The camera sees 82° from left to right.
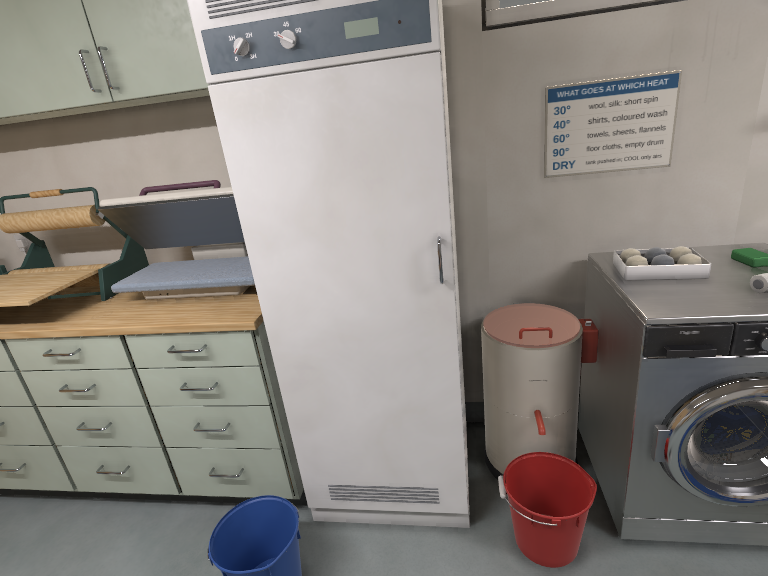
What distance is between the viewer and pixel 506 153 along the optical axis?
167.0cm

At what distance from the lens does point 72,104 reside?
61.16 inches

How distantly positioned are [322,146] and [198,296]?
2.719ft

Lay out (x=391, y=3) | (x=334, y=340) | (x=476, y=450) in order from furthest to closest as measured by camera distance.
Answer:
(x=476, y=450), (x=334, y=340), (x=391, y=3)

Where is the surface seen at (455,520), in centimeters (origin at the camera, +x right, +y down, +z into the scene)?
(26.1, 84.9, 162.1)

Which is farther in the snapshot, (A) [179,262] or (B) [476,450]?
(B) [476,450]

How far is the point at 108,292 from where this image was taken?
176.4cm

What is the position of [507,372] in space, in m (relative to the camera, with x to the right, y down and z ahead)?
(0.440, 0.301, 1.583)

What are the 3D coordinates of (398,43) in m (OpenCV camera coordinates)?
(0.034, -0.572, 1.039)

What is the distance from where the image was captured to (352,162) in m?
1.162

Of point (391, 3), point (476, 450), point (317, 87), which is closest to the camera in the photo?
point (391, 3)

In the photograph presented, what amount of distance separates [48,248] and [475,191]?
6.617 feet

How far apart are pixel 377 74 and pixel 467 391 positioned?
1491mm

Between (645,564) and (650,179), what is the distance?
51.66 inches

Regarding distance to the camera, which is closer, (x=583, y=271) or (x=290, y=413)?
(x=290, y=413)

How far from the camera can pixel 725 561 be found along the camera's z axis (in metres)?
1.411

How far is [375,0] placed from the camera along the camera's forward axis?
1015 millimetres

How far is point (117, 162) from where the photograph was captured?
1912mm

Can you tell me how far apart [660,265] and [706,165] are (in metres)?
0.506

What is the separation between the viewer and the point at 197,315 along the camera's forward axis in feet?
4.924

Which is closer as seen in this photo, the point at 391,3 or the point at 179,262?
the point at 391,3

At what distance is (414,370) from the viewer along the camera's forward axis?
1.378m

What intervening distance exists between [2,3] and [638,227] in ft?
7.701
